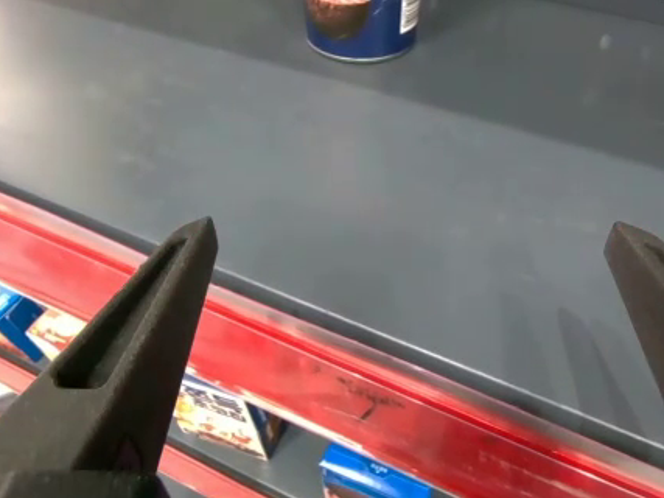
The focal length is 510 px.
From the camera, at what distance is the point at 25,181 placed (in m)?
0.26

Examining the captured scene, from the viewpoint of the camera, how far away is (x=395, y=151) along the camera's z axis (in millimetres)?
265

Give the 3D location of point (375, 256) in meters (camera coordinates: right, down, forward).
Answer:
(0.019, 0.003, 0.220)

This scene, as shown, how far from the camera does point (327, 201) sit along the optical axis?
0.24 meters

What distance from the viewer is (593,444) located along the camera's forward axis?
0.16 metres

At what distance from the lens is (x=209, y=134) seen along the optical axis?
0.28 metres

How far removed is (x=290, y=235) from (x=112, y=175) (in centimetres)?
9.8

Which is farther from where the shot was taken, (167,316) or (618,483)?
(618,483)

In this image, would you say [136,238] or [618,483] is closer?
[618,483]

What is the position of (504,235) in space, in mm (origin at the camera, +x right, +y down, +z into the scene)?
(78, -6, 224)

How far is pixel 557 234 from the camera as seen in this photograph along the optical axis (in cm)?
22.4

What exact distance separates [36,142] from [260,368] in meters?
0.17

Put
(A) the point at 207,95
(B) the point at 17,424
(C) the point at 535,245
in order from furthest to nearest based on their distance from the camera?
1. (A) the point at 207,95
2. (C) the point at 535,245
3. (B) the point at 17,424

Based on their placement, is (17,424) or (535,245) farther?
(535,245)

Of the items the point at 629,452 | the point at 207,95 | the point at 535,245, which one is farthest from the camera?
the point at 207,95

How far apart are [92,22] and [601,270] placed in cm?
35.8

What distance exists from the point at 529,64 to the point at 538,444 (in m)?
0.25

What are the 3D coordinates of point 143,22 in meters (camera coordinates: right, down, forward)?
(-0.128, -0.155, 0.361)

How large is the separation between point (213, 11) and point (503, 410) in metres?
0.33

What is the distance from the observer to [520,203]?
0.24 metres

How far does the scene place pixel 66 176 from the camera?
260 mm

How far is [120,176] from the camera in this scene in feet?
0.85

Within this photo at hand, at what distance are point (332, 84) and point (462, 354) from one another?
7.45 inches
